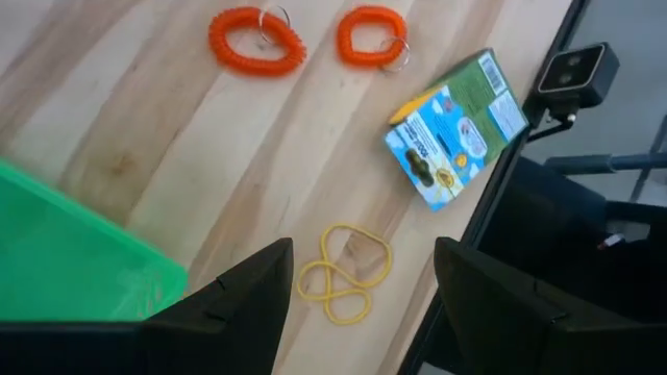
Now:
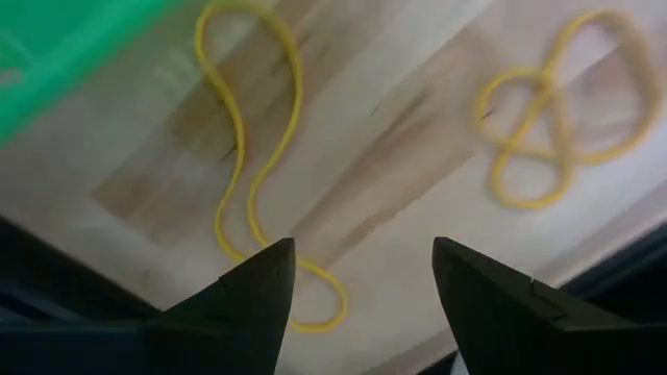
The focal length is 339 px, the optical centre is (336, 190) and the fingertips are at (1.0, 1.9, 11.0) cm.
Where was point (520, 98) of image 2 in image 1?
[319, 273]
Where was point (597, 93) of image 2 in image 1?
[356, 253]
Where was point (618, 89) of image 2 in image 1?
[365, 248]
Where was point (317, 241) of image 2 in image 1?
out of view
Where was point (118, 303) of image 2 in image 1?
out of view
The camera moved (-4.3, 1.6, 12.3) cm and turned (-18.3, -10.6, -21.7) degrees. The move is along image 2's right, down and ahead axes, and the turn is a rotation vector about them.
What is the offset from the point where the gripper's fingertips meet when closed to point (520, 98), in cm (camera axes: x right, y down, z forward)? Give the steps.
Match in image 1: (319, 273)
Lens distortion: small
Corrected for the turn = (319, 273) rotated by (18.3, 10.6, 21.7) degrees = (372, 165)
Parallax in x = 372 - 520 = -148 px
Pixels from centre = 372 - 336 = 36 px
Depth = (focal length × move right - pixels from centre × move ahead) / parallax = (339 × (-4.3) - 36 × 12.3) / (-148) = (-1457.7 - 442.8) / (-148) = -1900.5 / (-148) = 12.8 cm
Right of the camera = (x - centre x) × depth / focal length = (520 - 336) × 12.8 / 339 = 6.9 cm
Down from the camera = (y - centre y) × depth / focal length = (98 - 190) × 12.8 / 339 = -3.5 cm
Offset = (right, down, depth) - fingertips = (6.9, -3.5, 12.8) - (1.0, 1.9, 11.0) = (5.9, -5.4, 1.8) cm
If I closed now, would that point be between the fingertips? no
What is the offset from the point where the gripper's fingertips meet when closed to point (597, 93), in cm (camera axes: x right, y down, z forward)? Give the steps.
Match in image 1: (356, 253)
Lens distortion: small
Corrected for the turn = (356, 253) rotated by (18.3, 10.6, 21.7) degrees = (414, 161)
Parallax in x = 414 - 597 = -183 px
Pixels from centre = 414 - 336 = 78 px
Depth = (focal length × move right - pixels from centre × move ahead) / parallax = (339 × (-4.3) - 78 × 12.3) / (-183) = (-1457.7 - 959.4) / (-183) = -2417.1 / (-183) = 13.2 cm
Right of the camera ≈ 10.3 cm
Down from the camera ≈ -3.9 cm
Offset = (right, down, depth) - fingertips = (10.3, -3.9, 13.2) - (1.0, 1.9, 11.0) = (9.3, -5.8, 2.2) cm
If I closed now, would that point be between the fingertips? no
